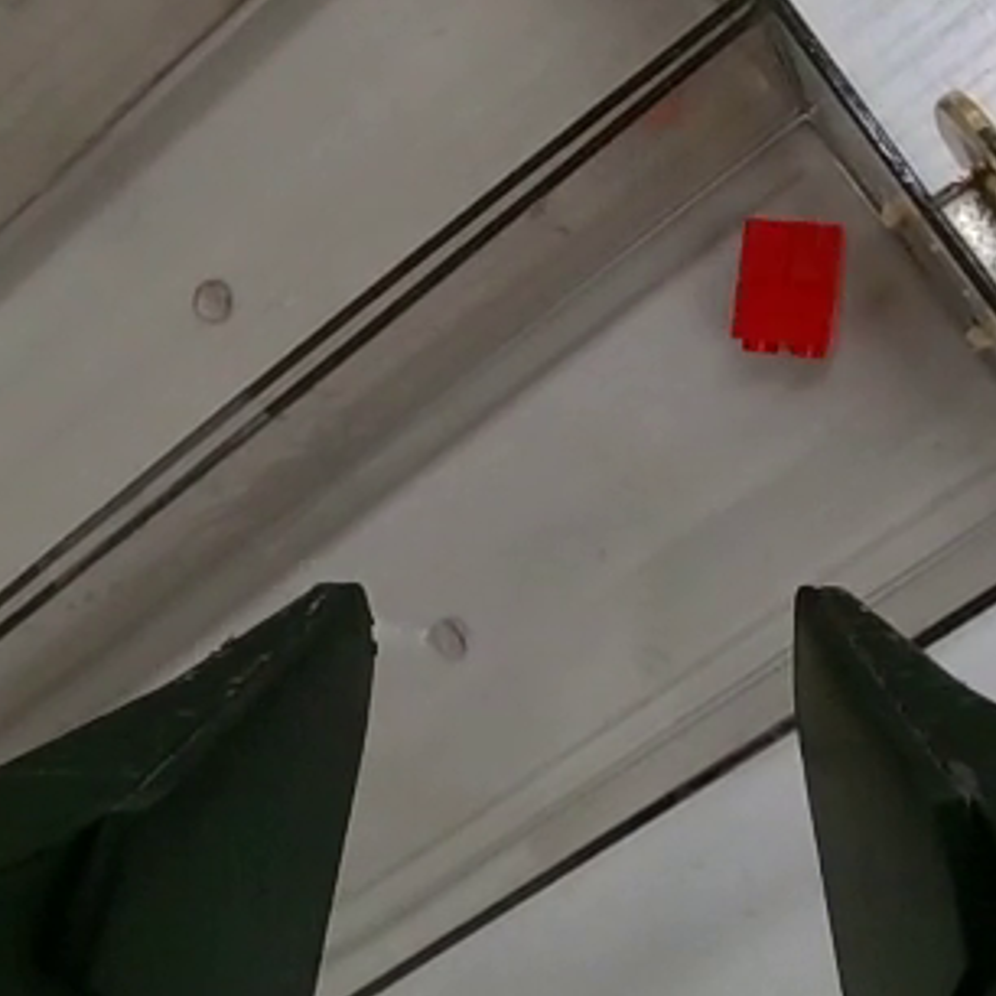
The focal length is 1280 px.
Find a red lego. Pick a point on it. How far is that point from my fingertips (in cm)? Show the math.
Where the fingertips would meet: pixel (571, 613), depth ≈ 14.9 cm
Red lego: pixel (789, 291), depth ≈ 20.8 cm
Ahead = object depth - fingertip depth = 20.8 - 14.9 = 5.9 cm
Right of the fingertips ≈ 3.3 cm
Down from the fingertips ≈ -4.6 cm
Distance = sqrt(ahead^2 + right^2 + down^2) = sqrt(5.9^2 + 3.3^2 + (-4.6)^2) = 8.2 cm
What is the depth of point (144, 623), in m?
0.254
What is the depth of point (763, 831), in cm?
22.8
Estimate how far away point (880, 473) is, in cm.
21.9
